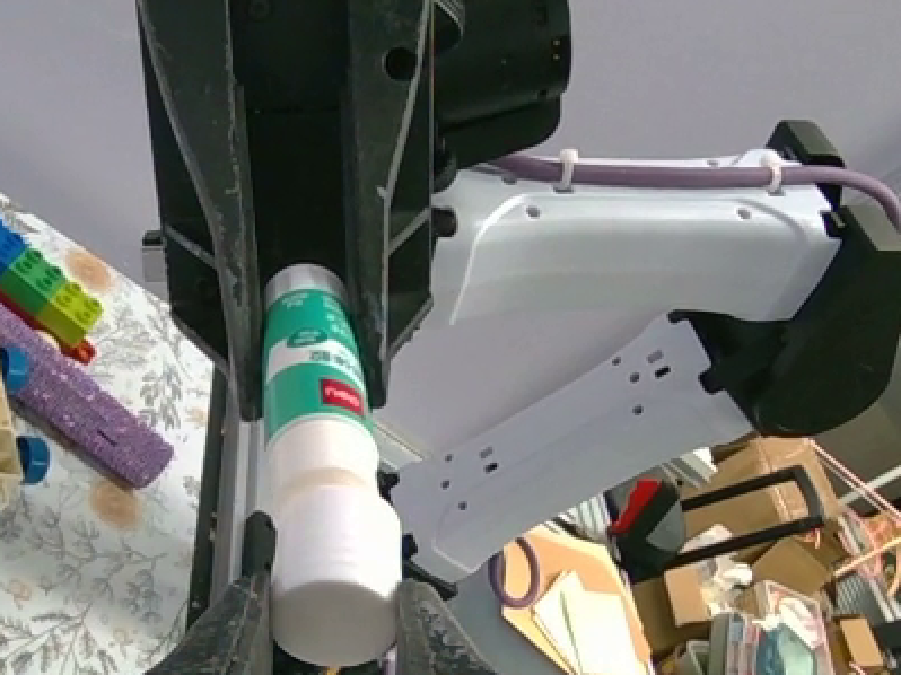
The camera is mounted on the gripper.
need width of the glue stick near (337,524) 0.018 meters
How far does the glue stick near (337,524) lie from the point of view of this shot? 0.146 meters
